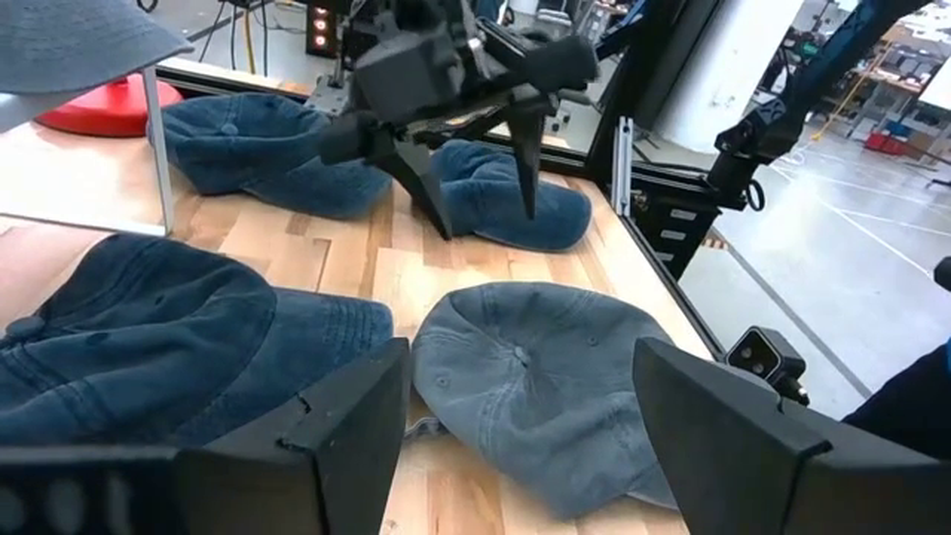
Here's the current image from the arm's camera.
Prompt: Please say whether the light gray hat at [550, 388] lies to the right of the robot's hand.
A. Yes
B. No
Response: A

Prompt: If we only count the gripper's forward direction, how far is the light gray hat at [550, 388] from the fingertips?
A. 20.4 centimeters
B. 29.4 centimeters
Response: A

